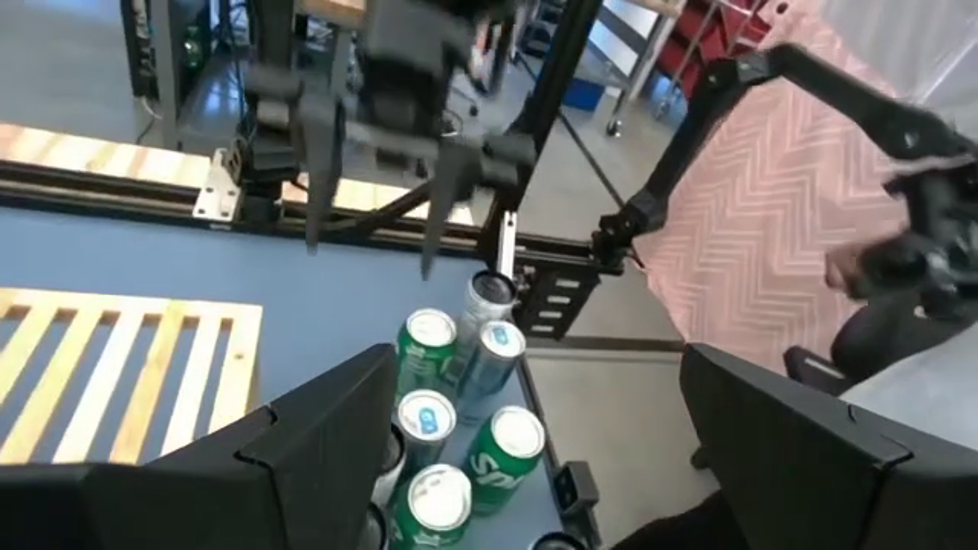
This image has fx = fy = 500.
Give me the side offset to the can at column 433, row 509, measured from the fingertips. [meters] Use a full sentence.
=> The side offset from the fingertips to the can at column 433, row 509 works out to 0.060 meters to the left.
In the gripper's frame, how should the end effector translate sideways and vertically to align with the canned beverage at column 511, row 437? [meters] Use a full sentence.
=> The in-plane displacement from the gripper axis to the canned beverage at column 511, row 437 amounts to 0.005 meters to the right and 0.247 meters down.
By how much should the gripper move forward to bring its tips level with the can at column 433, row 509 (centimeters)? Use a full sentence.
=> The approach depth from the fingertips to the can at column 433, row 509 is about 21.3 centimeters.
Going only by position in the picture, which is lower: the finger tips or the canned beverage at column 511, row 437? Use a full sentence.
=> The canned beverage at column 511, row 437 is lower in the picture.
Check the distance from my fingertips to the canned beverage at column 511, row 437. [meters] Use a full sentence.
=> Distance from the claw tips to the canned beverage at column 511, row 437 is estimated at 0.385 meters.
